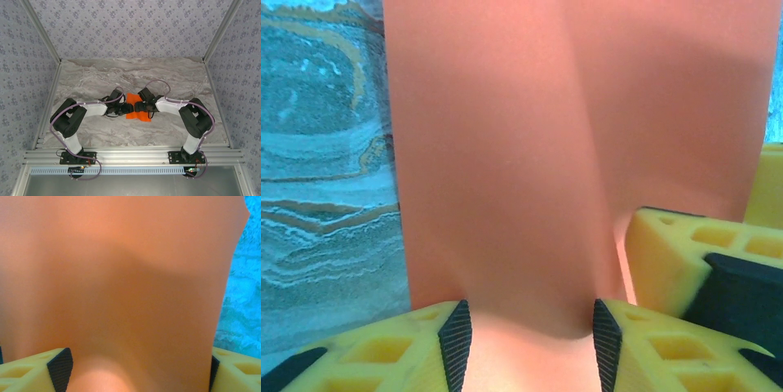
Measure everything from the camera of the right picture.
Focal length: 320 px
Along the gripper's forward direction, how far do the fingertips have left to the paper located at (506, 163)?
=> 0.5 in
